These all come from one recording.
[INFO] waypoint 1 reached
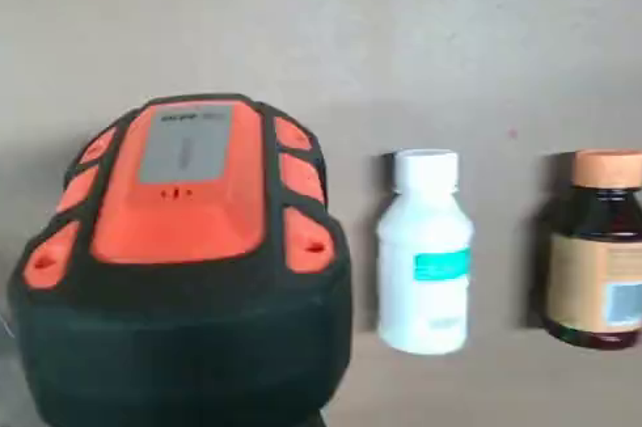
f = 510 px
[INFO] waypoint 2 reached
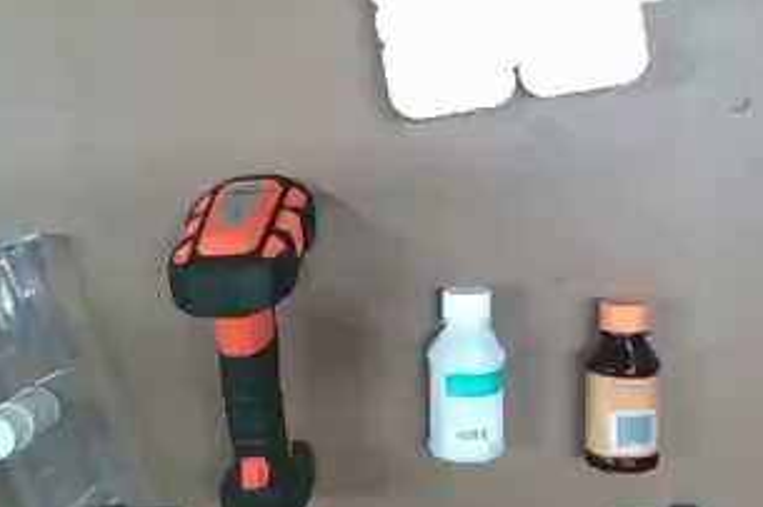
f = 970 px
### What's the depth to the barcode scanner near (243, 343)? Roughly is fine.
approx. 51 cm

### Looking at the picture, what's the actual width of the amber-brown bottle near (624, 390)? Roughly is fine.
approx. 4 cm

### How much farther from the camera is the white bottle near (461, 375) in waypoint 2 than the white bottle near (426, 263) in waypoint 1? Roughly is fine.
32 cm

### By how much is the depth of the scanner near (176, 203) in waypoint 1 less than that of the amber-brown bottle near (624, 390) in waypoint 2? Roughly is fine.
46 cm

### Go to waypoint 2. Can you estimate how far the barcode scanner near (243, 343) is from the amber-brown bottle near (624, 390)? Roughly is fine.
approx. 22 cm

